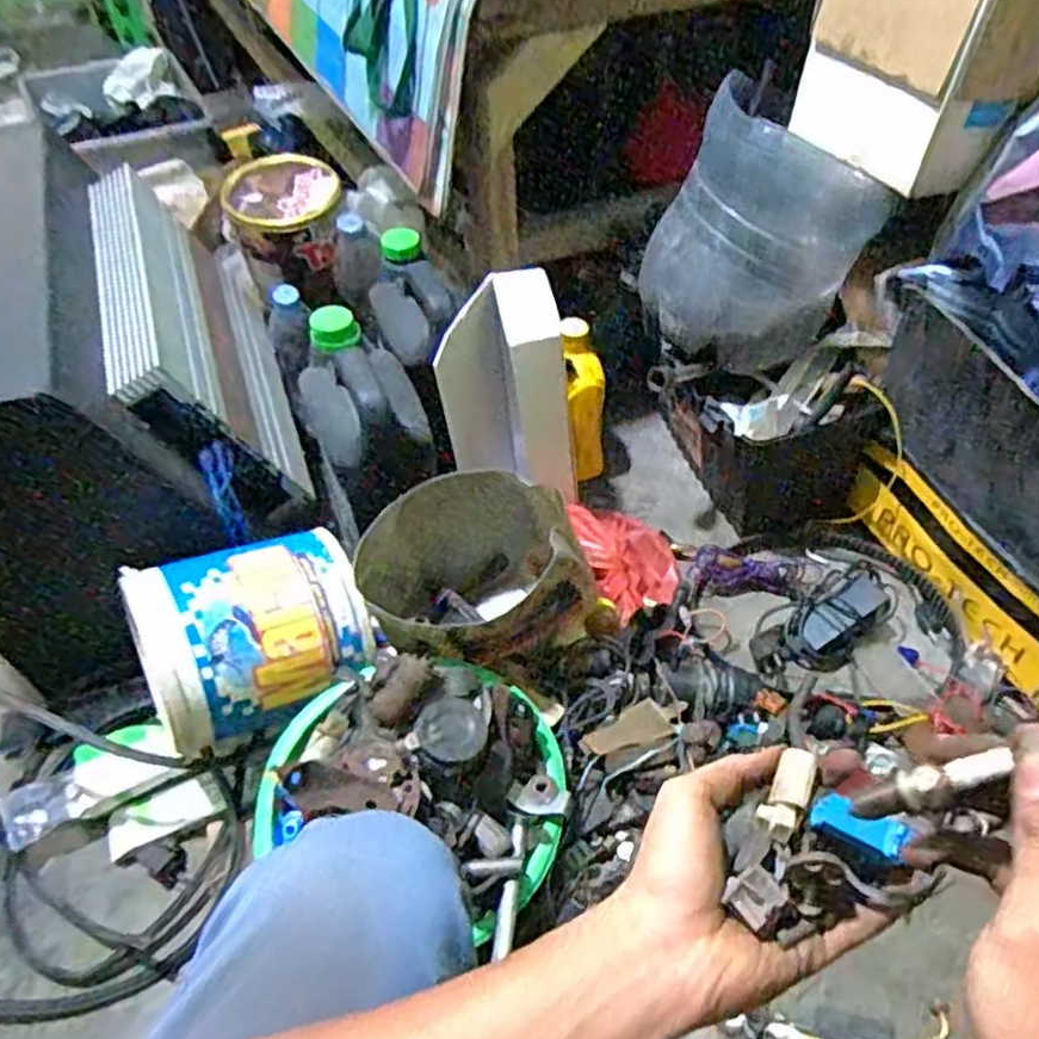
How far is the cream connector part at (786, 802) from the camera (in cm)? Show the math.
Endpoints: (810, 751), (771, 839)
True size ≈ 4.6 cm
Size in the image = sqrt((810 - 771)^2 + (839 - 751)^2) = 96 px
Focal length ≈ 810 px
Distance = focal length * true size / size in the image = 810 * 4.6 / 96 = 38.8 cm
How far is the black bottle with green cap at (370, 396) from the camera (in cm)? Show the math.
Endpoints: (310, 313), (411, 485)
True size ≈ 21.4 cm
Size in the image = sqrt((411 - 310)^2 + (485 - 313)^2) = 199 px
Distance = focal length * true size / size in the image = 810 * 21.4 / 199 = 87.1 cm
